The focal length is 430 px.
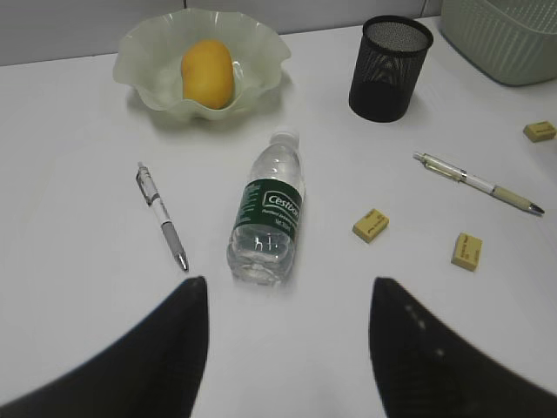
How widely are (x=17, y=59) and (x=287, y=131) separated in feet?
1.31

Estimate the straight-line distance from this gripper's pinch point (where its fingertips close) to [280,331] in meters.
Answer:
0.25

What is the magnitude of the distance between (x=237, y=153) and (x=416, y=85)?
0.914ft

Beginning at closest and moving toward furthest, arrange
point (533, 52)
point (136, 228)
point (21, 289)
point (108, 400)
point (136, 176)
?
point (108, 400) < point (21, 289) < point (136, 228) < point (136, 176) < point (533, 52)

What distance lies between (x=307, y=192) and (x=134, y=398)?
0.40 m

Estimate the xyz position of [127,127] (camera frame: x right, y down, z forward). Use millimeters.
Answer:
(-182, -78, 516)

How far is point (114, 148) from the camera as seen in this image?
1.617ft

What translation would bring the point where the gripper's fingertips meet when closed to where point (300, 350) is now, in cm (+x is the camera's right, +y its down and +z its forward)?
(1.5, 9.4, 23.1)

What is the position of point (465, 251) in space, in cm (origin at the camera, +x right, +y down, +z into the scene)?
(17.6, 5.6, 40.8)

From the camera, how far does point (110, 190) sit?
1.485 ft

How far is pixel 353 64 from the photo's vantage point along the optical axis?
0.62m

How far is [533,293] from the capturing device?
1.289ft

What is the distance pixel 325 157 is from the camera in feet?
1.63

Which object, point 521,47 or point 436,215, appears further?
point 521,47

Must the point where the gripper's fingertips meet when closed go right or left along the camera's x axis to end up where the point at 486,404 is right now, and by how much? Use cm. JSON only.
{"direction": "right", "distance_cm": 2.8}

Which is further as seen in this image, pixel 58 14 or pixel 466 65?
pixel 466 65

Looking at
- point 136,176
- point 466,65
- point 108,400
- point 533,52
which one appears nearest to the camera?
point 108,400

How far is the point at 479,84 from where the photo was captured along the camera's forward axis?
0.60 metres

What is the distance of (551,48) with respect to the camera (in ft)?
1.74

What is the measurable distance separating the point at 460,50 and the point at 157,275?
1.777ft

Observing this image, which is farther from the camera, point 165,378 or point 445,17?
point 445,17

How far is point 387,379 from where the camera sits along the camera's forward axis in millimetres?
103

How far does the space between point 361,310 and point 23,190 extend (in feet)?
1.18

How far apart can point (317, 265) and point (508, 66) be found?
1.276 ft

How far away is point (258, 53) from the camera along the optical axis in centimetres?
58.6

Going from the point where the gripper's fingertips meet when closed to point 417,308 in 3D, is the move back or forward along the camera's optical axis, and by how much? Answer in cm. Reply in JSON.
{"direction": "back", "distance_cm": 2.2}

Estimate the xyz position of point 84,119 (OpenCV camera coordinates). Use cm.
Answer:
(-23.5, -8.8, 52.3)
